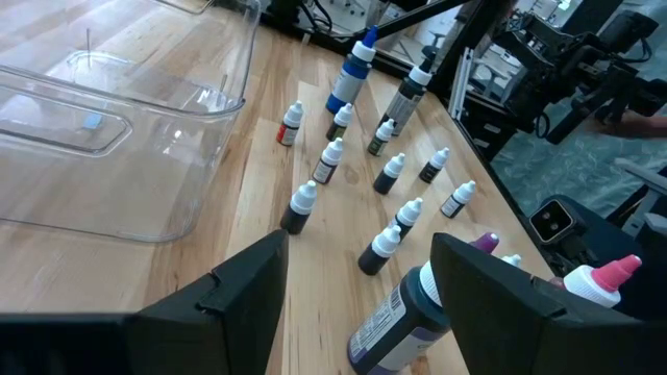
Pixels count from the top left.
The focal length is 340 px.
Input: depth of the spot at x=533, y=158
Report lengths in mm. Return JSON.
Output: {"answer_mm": 2310}
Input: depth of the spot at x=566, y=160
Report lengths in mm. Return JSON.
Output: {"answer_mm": 1983}
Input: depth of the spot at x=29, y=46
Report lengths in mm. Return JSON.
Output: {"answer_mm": 308}
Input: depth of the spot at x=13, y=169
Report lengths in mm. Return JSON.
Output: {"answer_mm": 213}
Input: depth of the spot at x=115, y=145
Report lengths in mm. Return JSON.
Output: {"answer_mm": 261}
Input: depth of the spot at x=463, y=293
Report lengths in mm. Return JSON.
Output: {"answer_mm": 84}
